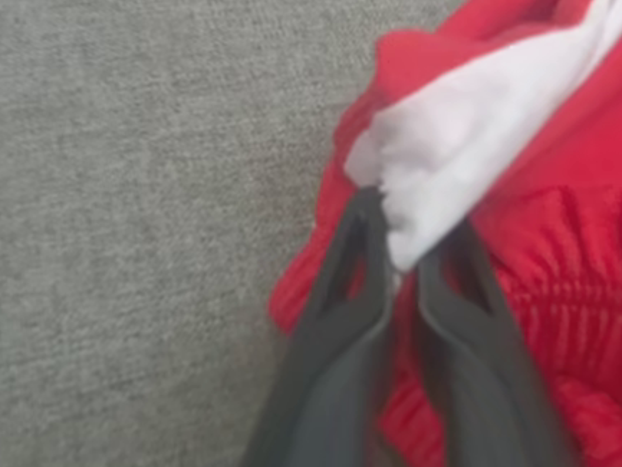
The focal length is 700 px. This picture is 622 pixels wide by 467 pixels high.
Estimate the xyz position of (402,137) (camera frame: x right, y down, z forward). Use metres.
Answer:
(0.013, -0.014, 0.101)

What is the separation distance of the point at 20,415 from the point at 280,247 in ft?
0.150

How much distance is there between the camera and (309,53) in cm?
14.5

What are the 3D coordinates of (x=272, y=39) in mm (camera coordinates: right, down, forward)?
(-8, -40, 145)

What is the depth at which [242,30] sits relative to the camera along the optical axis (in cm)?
14.6

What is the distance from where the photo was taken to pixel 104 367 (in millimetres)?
115

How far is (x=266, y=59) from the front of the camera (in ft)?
0.470

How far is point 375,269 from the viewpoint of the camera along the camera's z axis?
0.087m

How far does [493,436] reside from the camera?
0.223ft

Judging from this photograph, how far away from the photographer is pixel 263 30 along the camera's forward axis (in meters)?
0.146

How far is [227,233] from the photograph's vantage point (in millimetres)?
126

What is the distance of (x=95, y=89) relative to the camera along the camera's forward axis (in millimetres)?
136

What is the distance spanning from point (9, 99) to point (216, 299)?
0.053 metres

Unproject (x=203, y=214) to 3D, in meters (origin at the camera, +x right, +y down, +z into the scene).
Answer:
(-0.018, -0.003, 0.127)
